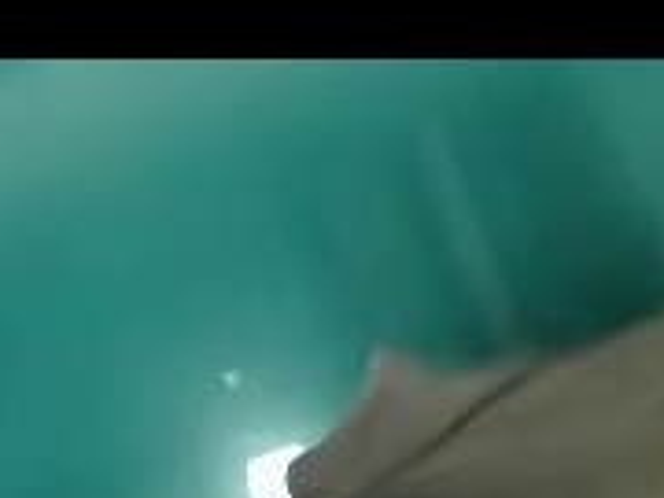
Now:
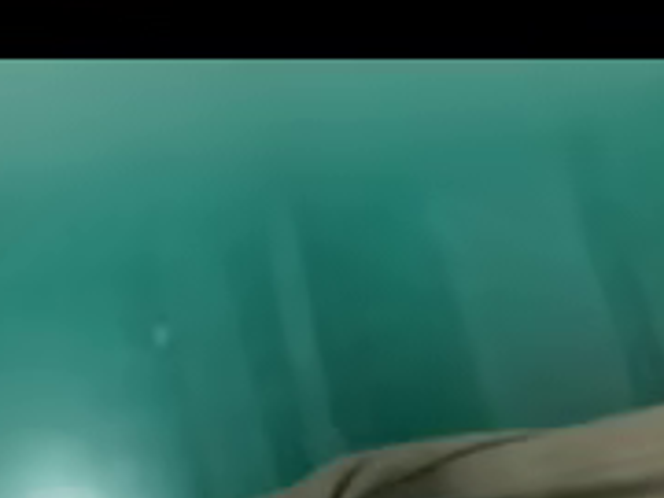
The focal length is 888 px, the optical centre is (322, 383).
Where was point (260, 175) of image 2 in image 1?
[281, 168]
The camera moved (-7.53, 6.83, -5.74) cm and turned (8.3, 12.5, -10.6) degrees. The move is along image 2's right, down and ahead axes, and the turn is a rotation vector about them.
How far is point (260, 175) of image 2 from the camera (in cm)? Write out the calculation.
Match in image 1: (281, 168)
Lens distortion: small
Corrected for the turn = (281, 168) rotated by (-8.3, -12.5, 10.6) degrees = (115, 274)
Disparity in x = 115 − 260 = -145 px
Pixels from centre = 115 − 322 = -207 px
Depth = (focal length × move right − pixels from centre × move ahead) ÷ disparity = (888 × (-7.53) − (-207) × (-5.74)) ÷ (-145) = (-6686.64 − 1188.18) ÷ (-145) = -7874.82 ÷ (-145) = 54.3 cm
